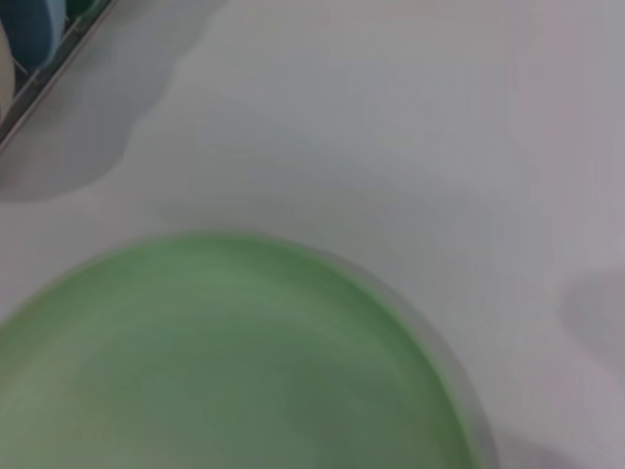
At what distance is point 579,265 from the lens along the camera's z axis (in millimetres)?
244

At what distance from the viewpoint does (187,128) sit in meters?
0.29

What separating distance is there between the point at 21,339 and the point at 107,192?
7.4 cm

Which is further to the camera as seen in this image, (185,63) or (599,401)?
(185,63)

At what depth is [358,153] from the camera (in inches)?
10.81

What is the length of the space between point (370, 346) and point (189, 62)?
17.4 cm

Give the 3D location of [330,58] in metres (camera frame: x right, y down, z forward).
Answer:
(0.006, -0.090, 0.300)

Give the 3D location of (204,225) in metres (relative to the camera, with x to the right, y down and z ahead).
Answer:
(-0.051, -0.005, 0.265)

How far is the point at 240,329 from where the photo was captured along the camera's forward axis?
0.24 m

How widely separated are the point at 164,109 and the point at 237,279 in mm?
102

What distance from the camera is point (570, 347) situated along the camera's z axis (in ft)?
0.76

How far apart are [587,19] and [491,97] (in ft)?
0.22

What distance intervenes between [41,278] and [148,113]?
94 mm

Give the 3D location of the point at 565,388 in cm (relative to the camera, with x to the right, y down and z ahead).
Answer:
(9.3, 5.7, 22.5)

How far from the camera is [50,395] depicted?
238 mm

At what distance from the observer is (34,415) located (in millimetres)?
235

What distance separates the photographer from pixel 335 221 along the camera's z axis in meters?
0.26

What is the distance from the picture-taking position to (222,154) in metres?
0.28

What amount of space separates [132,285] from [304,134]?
105mm
